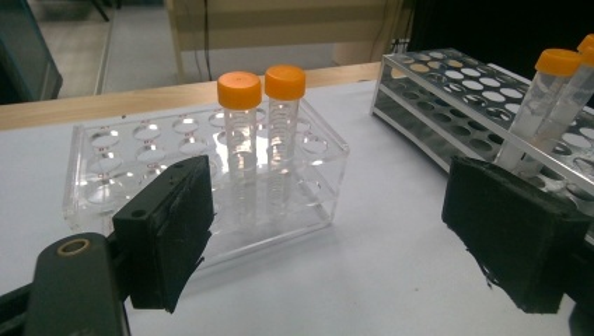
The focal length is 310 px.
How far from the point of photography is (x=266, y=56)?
7.224ft

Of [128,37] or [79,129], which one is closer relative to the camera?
[79,129]

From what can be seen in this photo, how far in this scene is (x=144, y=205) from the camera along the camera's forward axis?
0.221 feet

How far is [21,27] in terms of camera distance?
4.228 feet

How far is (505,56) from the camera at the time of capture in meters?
1.096

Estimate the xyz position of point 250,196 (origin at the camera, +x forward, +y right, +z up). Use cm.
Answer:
(18.6, -2.9, -1.7)

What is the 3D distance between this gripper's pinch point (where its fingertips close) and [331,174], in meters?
0.093

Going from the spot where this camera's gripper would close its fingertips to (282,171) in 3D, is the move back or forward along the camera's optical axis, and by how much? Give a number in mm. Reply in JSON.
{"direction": "forward", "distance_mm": 70}

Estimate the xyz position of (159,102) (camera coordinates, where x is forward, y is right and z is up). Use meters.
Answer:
(0.395, -0.180, 0.085)

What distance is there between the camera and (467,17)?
3.961 ft

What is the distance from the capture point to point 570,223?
0.061 meters

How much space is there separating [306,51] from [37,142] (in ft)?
7.470

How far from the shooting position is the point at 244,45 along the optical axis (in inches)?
58.21

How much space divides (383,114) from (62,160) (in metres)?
0.322

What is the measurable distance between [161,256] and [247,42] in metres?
1.557

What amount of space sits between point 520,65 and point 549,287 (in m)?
1.273

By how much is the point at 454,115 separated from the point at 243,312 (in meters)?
0.267

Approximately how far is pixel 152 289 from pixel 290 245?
15.8cm

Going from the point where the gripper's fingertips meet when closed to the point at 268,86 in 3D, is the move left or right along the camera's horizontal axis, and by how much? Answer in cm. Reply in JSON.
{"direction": "left", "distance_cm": 2.4}

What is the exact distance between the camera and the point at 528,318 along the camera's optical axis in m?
0.191

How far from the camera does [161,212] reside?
67 mm

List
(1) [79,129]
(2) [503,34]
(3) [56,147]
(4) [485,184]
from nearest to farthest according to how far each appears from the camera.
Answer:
1. (4) [485,184]
2. (1) [79,129]
3. (3) [56,147]
4. (2) [503,34]

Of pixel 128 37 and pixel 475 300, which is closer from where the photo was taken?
pixel 475 300

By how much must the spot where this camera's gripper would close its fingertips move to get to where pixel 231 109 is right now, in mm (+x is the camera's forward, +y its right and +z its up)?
(33, -41, 30)

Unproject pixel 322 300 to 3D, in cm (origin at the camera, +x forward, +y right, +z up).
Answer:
(19.0, 1.6, -8.3)

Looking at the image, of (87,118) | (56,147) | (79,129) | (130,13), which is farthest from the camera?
(130,13)

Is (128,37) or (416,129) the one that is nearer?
(416,129)
